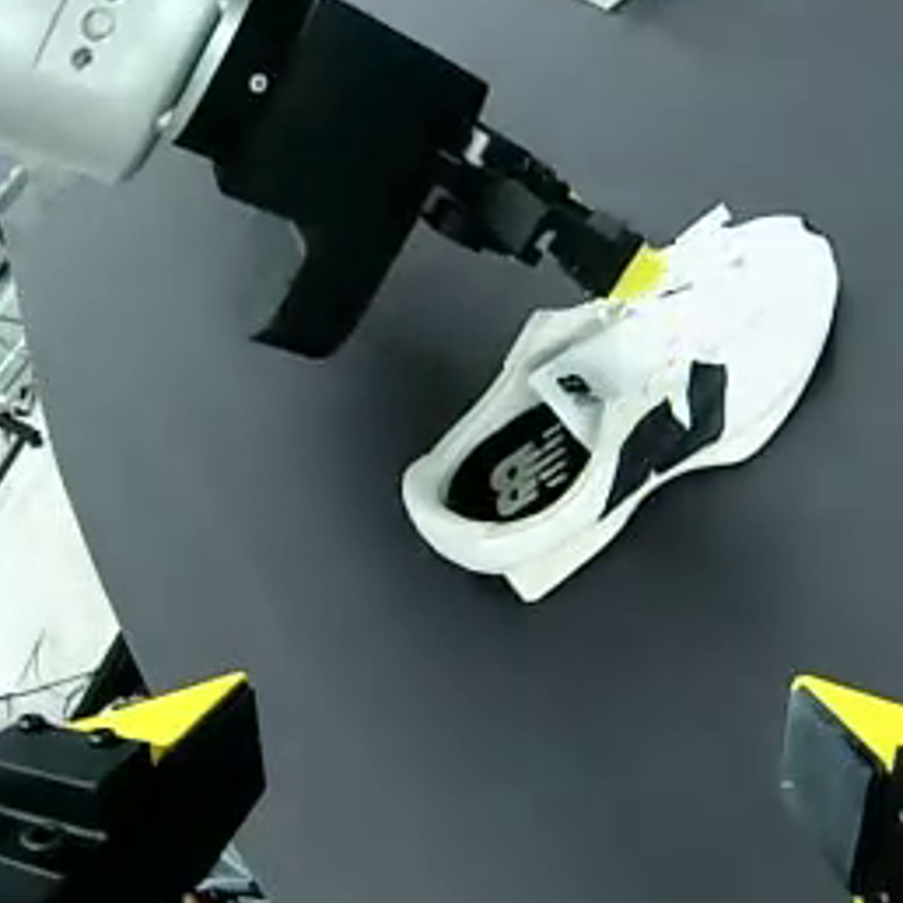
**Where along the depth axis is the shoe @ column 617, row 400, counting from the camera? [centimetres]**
Estimated at 38.5 cm.

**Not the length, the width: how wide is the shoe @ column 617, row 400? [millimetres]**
Roughly 111 mm.

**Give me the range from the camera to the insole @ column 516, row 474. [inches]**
It's 16.6 in away.

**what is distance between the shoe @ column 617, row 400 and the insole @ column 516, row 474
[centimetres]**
The distance is about 7.7 cm.

